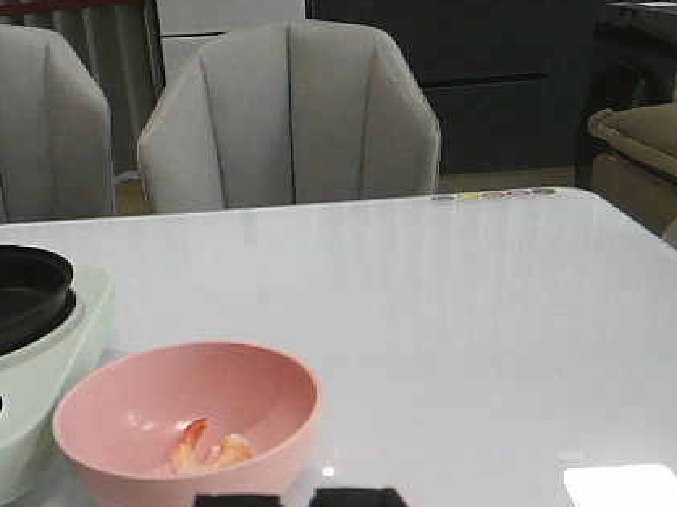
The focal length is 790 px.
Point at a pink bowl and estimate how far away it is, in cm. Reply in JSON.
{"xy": [118, 420], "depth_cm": 43.3}
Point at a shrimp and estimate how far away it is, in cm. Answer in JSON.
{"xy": [235, 448], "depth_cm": 42.9}
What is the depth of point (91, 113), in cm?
163.1
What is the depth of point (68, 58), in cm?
167.2
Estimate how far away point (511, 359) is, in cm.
53.9
